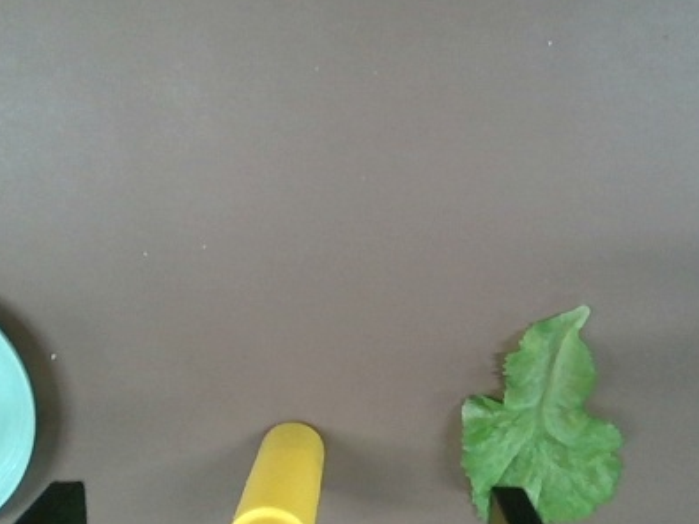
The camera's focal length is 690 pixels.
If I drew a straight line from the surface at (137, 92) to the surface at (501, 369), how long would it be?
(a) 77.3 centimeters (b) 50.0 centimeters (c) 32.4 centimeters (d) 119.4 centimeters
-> (c) 32.4 centimeters
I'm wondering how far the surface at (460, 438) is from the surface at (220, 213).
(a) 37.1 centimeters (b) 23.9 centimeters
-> (b) 23.9 centimeters
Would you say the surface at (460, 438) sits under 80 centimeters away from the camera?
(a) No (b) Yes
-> (b) Yes
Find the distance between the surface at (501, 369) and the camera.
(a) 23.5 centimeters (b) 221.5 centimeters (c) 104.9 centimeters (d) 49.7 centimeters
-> (d) 49.7 centimeters
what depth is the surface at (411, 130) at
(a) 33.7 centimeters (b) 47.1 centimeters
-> (b) 47.1 centimeters
